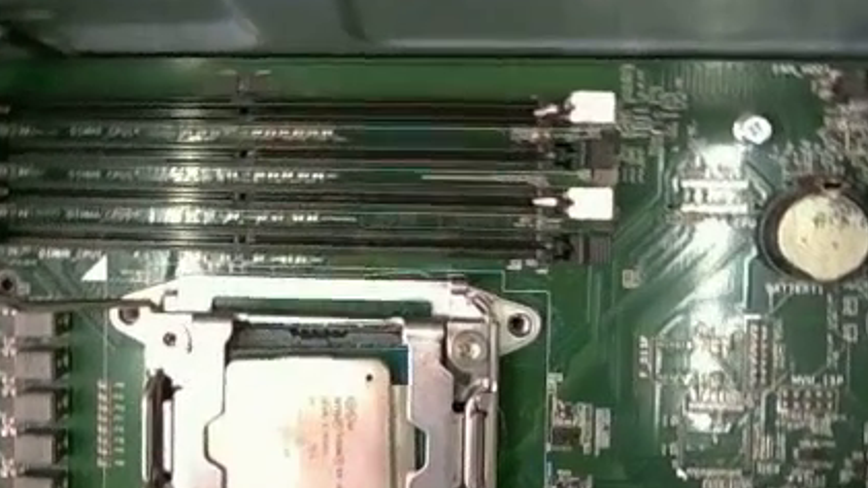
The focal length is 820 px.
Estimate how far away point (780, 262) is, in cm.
18.4
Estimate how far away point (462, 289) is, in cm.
18.8
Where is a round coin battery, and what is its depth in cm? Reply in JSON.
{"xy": [817, 233], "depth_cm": 18.0}
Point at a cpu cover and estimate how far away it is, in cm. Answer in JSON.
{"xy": [180, 421], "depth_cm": 19.2}
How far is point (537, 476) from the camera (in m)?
0.192
